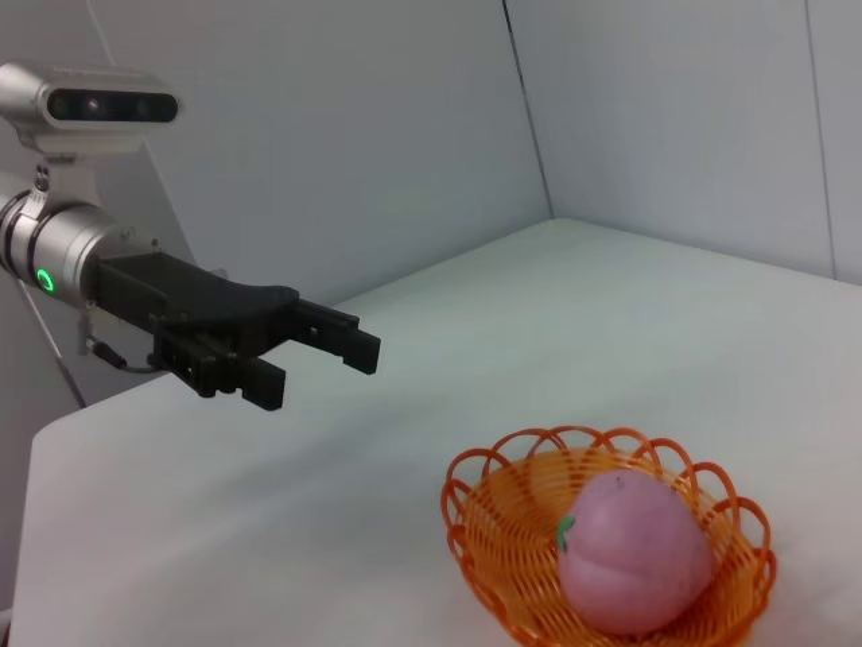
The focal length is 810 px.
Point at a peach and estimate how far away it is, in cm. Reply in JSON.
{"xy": [633, 550], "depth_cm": 32.0}
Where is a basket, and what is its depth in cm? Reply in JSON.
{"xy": [499, 503], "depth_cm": 41.4}
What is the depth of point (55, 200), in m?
0.438
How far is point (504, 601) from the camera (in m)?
0.351
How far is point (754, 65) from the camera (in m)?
0.613
